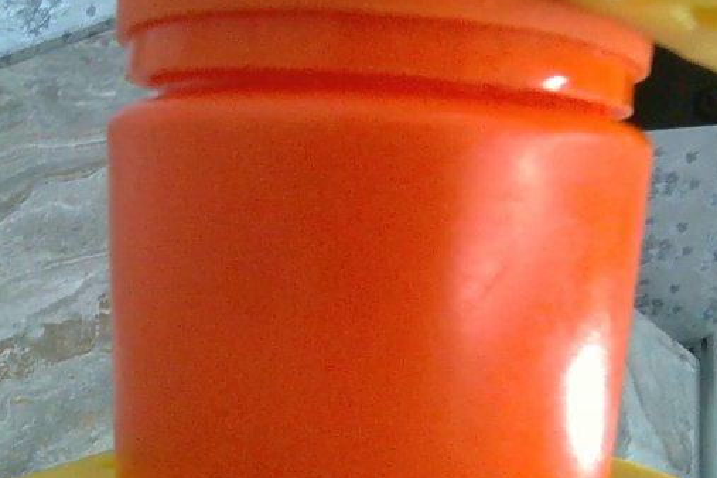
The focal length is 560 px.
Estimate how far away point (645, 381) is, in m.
0.576
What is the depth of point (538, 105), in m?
0.047
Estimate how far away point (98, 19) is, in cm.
52.5
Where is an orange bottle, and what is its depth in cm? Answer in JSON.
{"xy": [379, 178], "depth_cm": 4.4}
